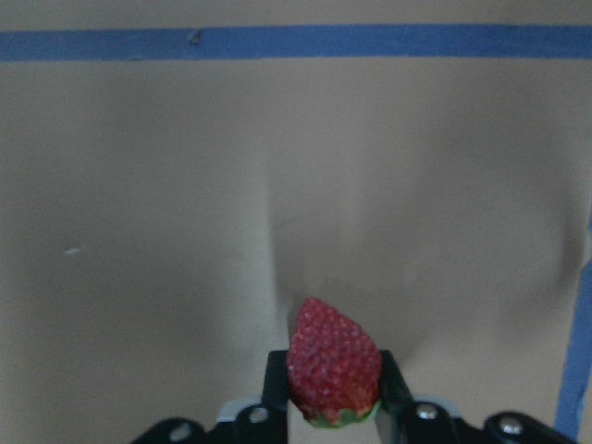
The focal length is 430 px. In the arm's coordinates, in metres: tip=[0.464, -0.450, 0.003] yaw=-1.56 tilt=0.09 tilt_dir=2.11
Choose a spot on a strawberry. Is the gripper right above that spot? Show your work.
Strawberry: pixel (334, 361)
Going straight down, the gripper lands at: (330, 378)
Gap right in the picture ≈ 0.002 m
Gap up in the picture ≈ 0.021 m
Picture right, in the arm's axes = (cos(yaw), sin(yaw)) = (cos(-1.56), sin(-1.56)) = (0.011, -1.000)
Picture up, in the arm's axes = (-sin(yaw), cos(yaw)) = (1.000, 0.011)
Move = gap right * picture right + gap up * picture up = 0.002 * (0.011, -1.000) + 0.021 * (1.000, 0.011) = (0.021, -0.002) m
Goal = tip + move = (0.464, -0.450) + (0.021, -0.002) = (0.485, -0.452) m
Distance to move = sqrt(0.021^2 + (-0.002)^2) = 0.021 m
Lined up (within 0.02 m)? 0.021 >= 0.02, so no
